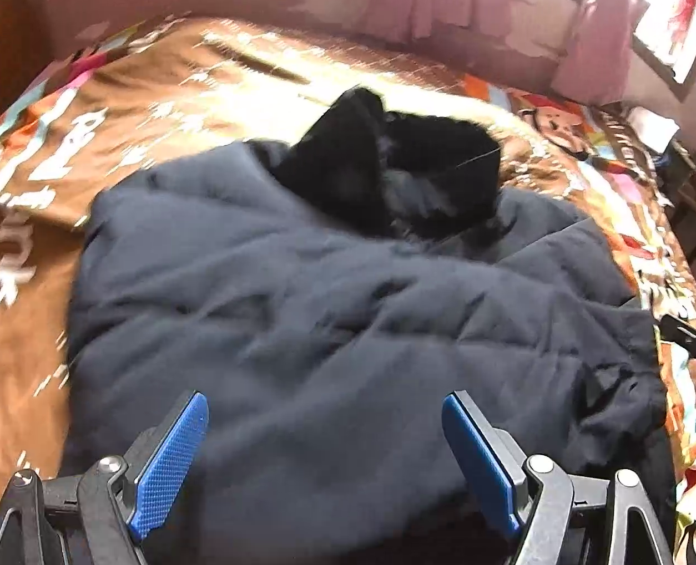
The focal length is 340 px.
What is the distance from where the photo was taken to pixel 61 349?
0.579 ft

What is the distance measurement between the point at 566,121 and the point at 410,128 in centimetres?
88.5

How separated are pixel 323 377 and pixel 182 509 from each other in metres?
0.087

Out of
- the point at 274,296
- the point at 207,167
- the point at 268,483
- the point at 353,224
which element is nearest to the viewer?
the point at 268,483

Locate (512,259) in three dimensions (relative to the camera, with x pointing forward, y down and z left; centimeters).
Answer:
(29.1, -2.3, -15.2)

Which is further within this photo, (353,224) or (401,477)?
(353,224)

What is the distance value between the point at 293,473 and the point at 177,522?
5.5 cm

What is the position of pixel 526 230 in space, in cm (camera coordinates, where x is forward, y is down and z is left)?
(33.9, -5.9, -19.9)

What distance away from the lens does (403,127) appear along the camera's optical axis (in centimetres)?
33.8

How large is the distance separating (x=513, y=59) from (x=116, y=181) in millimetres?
1179

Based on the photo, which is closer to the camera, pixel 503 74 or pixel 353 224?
pixel 353 224

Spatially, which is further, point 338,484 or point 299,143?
point 299,143

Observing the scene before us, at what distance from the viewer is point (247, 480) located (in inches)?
4.54

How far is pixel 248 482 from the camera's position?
11.5 cm

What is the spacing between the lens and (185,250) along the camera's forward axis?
0.190 metres

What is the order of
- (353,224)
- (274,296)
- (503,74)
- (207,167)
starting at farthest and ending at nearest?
(503,74), (353,224), (207,167), (274,296)

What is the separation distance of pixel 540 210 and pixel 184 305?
0.373m

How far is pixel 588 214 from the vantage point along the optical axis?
1.153ft

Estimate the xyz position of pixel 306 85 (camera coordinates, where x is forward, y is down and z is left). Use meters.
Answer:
(0.500, -0.330, 0.063)

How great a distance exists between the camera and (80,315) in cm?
14.6

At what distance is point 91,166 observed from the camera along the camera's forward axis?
297mm

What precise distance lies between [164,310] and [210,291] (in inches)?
1.05

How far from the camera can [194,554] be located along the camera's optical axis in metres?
0.094
